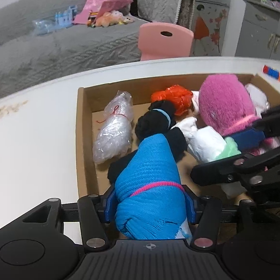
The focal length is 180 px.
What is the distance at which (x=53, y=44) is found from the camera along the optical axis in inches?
32.07

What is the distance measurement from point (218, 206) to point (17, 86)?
1070mm

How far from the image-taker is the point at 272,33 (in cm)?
81.1

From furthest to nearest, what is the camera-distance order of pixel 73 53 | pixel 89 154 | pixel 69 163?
1. pixel 73 53
2. pixel 69 163
3. pixel 89 154

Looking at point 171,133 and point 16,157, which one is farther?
point 16,157

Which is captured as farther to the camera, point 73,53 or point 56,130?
point 73,53

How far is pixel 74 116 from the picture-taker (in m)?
0.269

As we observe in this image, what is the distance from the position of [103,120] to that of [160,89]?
9.5cm

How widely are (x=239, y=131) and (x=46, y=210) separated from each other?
0.161 metres

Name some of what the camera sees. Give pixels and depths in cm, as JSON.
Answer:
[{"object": "blue sock roll", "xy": [149, 188], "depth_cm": 11.2}, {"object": "cardboard box", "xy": [83, 132], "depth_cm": 17.6}, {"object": "white table", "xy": [16, 147], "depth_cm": 22.8}, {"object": "black sock roll", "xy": [156, 125], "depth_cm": 19.6}, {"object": "white sock roll", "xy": [207, 143], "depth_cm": 14.4}]

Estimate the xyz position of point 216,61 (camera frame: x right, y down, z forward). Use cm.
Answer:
(20.0, -21.1, 41.9)

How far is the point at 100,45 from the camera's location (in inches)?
33.27

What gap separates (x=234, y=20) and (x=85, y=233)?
1.614 meters

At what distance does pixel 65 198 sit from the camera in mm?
179

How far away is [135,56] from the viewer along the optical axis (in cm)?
95.9

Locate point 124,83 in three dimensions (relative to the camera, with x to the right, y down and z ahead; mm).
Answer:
(-22, -79, 247)

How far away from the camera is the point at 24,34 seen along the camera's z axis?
98.6 centimetres

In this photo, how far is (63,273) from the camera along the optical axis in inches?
1.58
